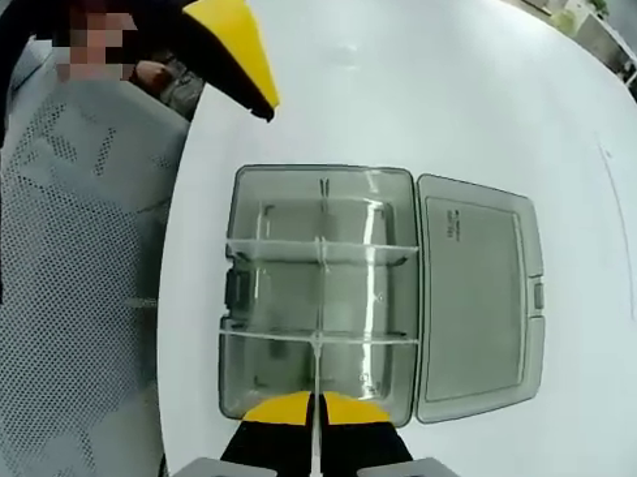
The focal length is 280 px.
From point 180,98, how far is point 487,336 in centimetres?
77.0

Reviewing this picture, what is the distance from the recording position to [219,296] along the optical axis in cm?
20.0

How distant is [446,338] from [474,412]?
2.34 inches

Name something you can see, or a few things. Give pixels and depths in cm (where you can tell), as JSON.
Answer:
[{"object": "grey mesh chair", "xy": [64, 293]}, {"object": "clear plastic box", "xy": [318, 295]}, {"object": "white table", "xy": [453, 71], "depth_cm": 26.5}, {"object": "thin clear divider", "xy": [318, 356]}]

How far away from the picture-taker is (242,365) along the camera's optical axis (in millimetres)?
174

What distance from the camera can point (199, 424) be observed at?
6.70 inches

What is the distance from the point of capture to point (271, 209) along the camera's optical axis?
215 mm

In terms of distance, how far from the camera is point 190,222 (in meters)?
0.22

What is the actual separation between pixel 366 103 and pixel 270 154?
4.28 inches

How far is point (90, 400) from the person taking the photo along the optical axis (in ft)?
0.46

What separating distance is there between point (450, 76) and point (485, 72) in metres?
0.07

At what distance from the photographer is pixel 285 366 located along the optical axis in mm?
182

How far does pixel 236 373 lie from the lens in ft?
0.51

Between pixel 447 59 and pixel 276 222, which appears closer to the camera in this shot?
pixel 276 222

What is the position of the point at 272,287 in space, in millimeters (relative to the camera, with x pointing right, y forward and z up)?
(-34, 199, -36)

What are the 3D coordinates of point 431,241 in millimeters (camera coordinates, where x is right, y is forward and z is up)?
(79, 180, -1)

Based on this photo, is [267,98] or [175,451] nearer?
[267,98]

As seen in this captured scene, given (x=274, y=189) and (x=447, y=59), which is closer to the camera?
(x=274, y=189)
